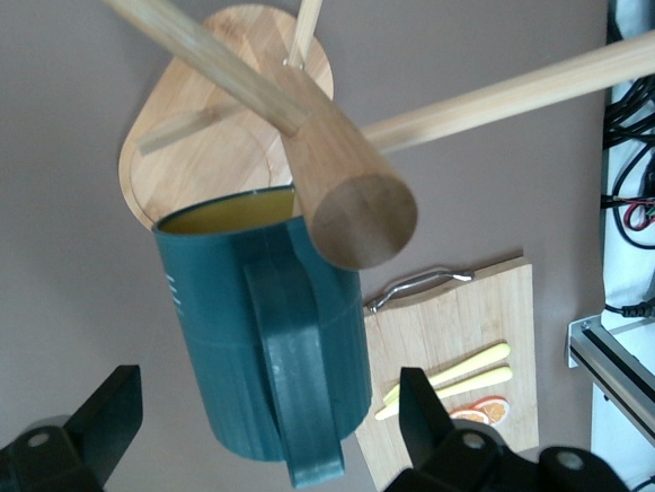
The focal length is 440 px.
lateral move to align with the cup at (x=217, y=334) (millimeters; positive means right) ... -16
